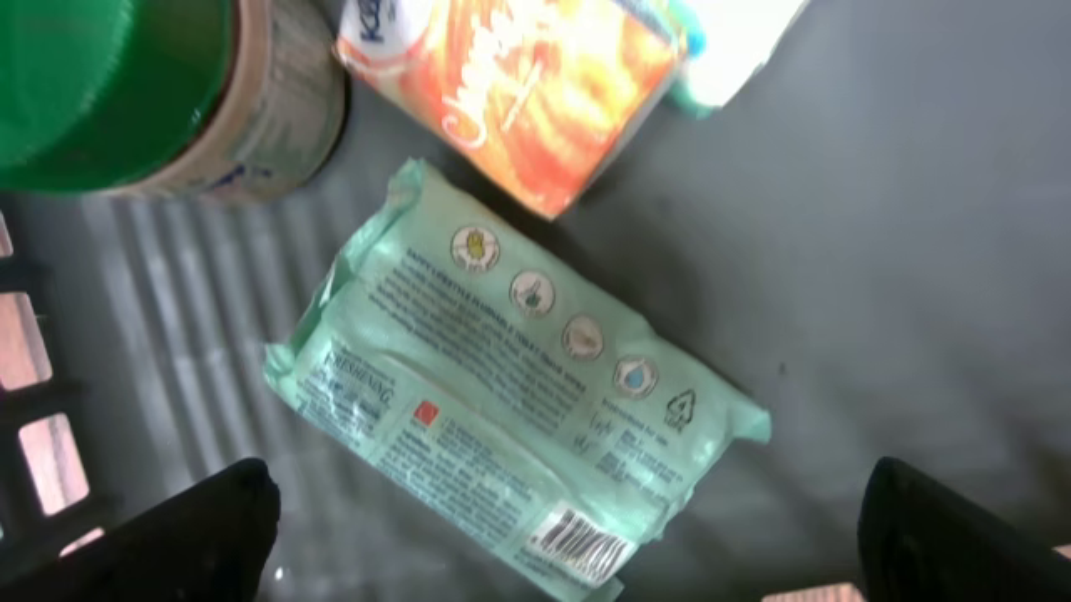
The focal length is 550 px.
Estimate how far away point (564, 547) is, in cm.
15.1
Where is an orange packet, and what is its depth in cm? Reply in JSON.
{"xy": [532, 77], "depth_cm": 12.5}
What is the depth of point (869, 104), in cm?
15.7
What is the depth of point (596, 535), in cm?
15.2
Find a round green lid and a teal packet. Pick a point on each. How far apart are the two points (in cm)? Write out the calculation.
Round green lid: at (112, 64), depth ≈ 7.9 cm
Teal packet: at (486, 375), depth ≈ 14.5 cm
Difference across the image ≈ 7.3 cm
Depth difference = 14.5 - 7.9 = 6.6 cm
Distance = sqrt(difference across the image^2 + depth difference^2) = sqrt(7.3^2 + 6.6^2) = 9.8 cm
